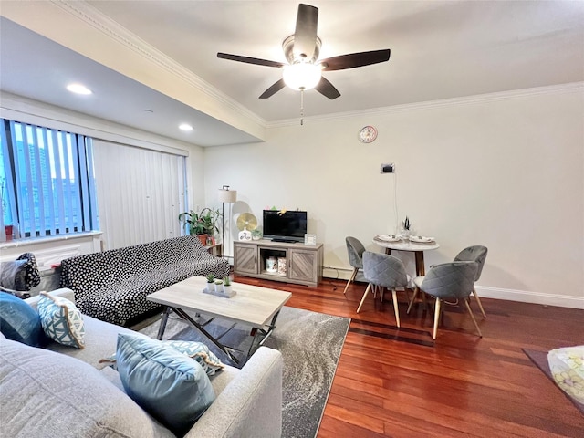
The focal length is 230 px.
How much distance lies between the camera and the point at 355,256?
3.15 meters

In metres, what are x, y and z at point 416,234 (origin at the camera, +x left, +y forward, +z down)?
(-1.80, 3.39, 0.22)

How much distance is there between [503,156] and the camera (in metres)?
2.99

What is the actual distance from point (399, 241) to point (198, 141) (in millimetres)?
3685

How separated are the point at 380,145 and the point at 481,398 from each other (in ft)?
9.77

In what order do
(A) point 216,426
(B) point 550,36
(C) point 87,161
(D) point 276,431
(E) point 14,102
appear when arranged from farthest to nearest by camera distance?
1. (C) point 87,161
2. (E) point 14,102
3. (B) point 550,36
4. (D) point 276,431
5. (A) point 216,426

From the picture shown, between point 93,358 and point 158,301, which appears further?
point 158,301

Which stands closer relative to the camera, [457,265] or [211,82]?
[457,265]

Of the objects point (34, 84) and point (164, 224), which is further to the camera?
point (164, 224)

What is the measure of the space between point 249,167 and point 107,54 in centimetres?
265

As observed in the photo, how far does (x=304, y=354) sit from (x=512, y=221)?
10.2 ft

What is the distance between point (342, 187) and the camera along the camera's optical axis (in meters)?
3.73

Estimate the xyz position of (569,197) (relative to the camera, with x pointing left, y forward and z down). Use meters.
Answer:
(-3.31, 2.80, -0.26)

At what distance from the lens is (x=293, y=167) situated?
13.2ft

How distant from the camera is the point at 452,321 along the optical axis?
255 cm

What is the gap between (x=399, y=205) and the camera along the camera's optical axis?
3445 millimetres

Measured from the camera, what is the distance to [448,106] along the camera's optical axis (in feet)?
10.3

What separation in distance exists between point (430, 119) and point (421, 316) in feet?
8.41

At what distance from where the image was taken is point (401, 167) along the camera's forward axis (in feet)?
11.2

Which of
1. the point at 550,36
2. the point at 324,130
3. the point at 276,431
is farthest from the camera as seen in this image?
the point at 324,130

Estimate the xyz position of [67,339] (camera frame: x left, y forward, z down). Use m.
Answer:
(1.24, 1.30, 0.67)

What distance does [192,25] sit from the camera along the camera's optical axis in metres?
1.77

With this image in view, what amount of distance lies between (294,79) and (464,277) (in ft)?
7.59
